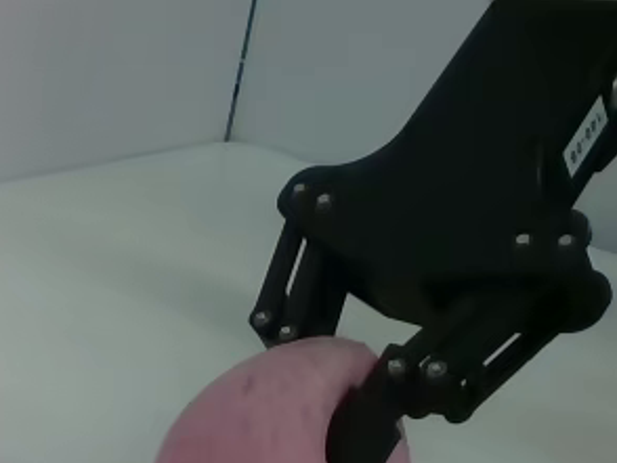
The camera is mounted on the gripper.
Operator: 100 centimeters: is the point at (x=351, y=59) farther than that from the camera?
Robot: nope
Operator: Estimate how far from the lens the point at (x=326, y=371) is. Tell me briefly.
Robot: Roughly 25.8 centimeters from the viewpoint.
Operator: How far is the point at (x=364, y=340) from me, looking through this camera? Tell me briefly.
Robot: About 56.3 centimeters from the camera.
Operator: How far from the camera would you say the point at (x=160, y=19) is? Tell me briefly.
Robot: Depth: 75.0 centimeters.
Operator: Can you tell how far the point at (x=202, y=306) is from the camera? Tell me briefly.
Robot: Somewhere near 56.1 centimeters.
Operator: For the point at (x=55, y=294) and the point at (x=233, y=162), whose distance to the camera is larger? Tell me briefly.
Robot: The point at (x=233, y=162) sits farther back.
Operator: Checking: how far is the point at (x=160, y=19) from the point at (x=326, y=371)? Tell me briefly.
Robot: 52.2 centimeters or so.
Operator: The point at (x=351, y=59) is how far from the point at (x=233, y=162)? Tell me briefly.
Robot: Around 9.9 centimeters.
